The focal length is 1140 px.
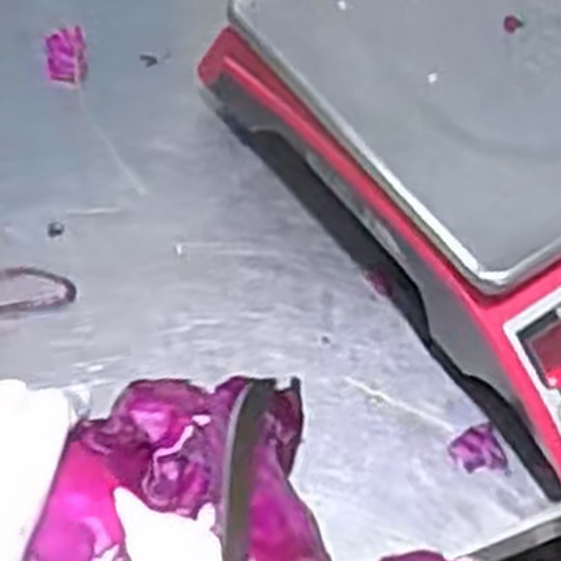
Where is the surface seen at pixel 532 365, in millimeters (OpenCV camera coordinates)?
(124, 42, 553)

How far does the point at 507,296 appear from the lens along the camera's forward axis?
54.8 cm

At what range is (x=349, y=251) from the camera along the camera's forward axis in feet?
2.208

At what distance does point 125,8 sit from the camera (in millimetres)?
744

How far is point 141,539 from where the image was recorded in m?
0.412

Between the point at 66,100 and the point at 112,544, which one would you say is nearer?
the point at 112,544

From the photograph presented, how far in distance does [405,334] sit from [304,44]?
0.166m

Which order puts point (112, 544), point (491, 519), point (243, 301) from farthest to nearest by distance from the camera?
point (243, 301) → point (491, 519) → point (112, 544)

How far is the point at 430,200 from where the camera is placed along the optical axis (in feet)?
1.811

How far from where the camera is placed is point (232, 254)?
2.146 feet

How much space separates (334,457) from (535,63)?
0.237 metres

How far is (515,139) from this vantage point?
574 mm

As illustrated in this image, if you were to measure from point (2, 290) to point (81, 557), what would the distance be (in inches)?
9.83

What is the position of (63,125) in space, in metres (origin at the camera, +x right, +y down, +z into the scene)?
(-0.128, -0.092, 0.693)

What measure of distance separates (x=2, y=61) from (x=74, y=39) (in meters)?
0.045

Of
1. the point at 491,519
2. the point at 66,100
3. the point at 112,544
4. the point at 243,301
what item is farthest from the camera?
the point at 66,100

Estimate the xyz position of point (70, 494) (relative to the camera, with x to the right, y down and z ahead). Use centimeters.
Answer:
(-7.7, 7.9, 42.6)

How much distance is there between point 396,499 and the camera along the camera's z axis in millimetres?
582

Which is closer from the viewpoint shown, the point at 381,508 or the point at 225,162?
the point at 381,508

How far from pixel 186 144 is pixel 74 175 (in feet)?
0.230

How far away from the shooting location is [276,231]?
666 millimetres

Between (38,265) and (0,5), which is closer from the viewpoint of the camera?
(38,265)

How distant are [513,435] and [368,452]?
0.252 feet
